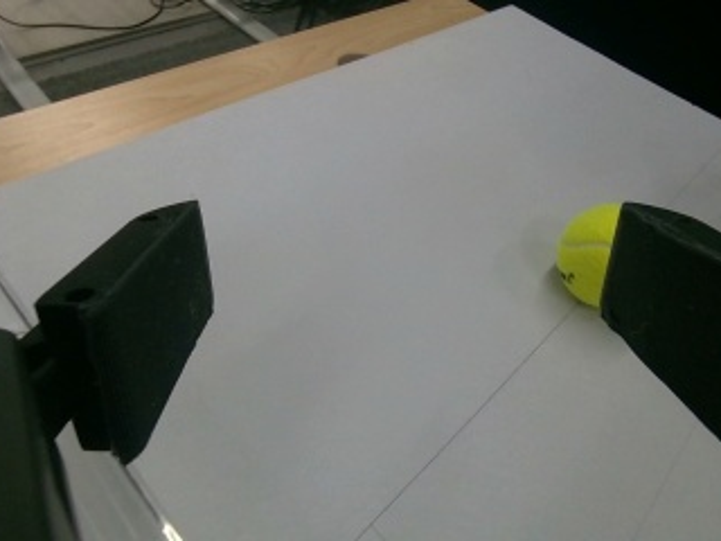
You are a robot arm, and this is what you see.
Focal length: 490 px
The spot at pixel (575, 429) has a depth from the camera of 26.1 centimeters.
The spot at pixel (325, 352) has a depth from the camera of 27.0 centimeters.
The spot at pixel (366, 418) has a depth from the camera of 24.9 centimeters.
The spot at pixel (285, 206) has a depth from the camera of 33.7 centimeters.
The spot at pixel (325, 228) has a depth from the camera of 32.9 centimeters.
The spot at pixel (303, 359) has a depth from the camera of 26.5 centimeters.
